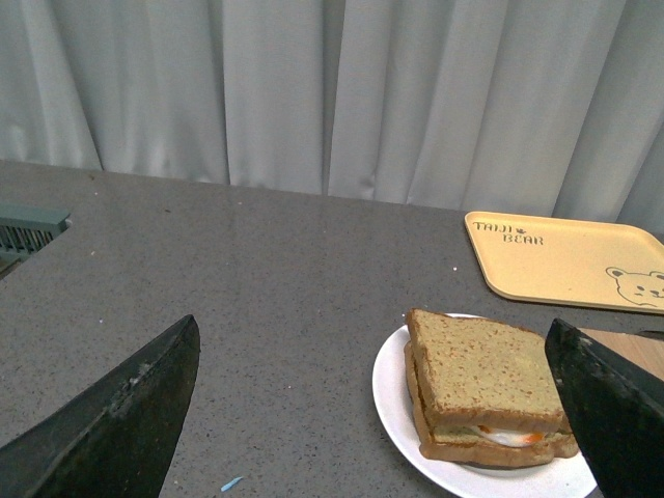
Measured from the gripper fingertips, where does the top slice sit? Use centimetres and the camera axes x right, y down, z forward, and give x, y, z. 11.2, 7.7, 23.1
